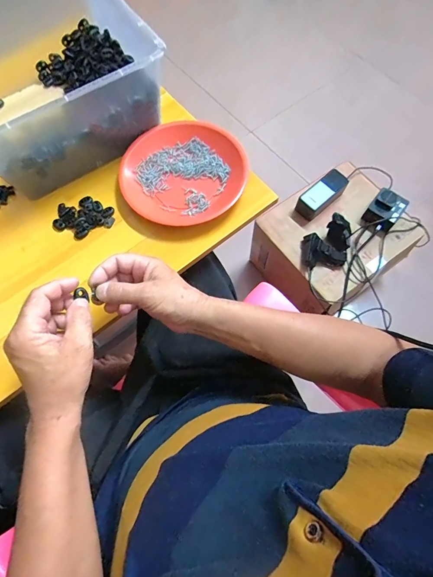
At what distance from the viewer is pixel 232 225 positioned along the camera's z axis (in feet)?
1.670

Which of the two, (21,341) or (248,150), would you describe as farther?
(248,150)

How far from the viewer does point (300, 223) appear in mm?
796

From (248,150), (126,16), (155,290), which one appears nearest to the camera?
(155,290)

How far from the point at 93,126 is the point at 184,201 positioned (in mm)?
168

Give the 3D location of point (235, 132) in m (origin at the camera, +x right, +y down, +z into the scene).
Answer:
(0.072, -0.599, 1.245)

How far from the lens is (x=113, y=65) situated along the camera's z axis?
21.47 inches

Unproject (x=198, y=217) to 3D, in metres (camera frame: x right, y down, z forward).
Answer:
(-0.027, -0.107, 0.494)

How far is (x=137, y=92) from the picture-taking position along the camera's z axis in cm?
47.2

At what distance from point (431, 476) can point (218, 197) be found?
424mm

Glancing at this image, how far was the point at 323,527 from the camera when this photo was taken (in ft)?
0.655

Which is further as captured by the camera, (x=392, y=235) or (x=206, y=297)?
(x=392, y=235)

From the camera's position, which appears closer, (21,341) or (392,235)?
(21,341)

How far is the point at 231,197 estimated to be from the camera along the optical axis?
0.502 m

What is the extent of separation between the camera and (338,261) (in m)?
0.747

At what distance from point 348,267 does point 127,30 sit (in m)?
0.614

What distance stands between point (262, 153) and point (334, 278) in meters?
0.632

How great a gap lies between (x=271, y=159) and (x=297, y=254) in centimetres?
54.7

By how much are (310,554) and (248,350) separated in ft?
0.708

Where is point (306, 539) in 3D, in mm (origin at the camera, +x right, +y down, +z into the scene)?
(56, 155, 201)

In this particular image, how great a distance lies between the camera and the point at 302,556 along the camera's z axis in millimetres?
194

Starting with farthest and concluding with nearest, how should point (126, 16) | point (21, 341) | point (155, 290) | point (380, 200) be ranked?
point (380, 200) → point (126, 16) → point (155, 290) → point (21, 341)

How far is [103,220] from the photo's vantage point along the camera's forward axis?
1.644 feet
